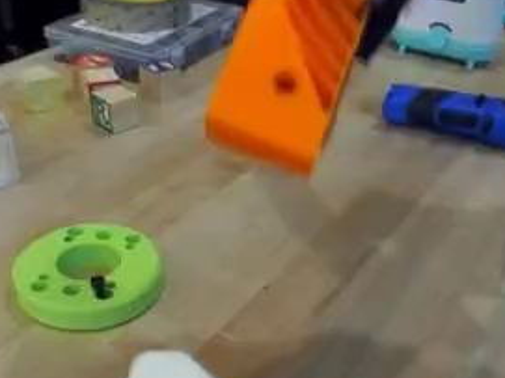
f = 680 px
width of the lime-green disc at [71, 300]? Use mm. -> 83 mm
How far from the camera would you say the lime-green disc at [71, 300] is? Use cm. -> 39.1 cm
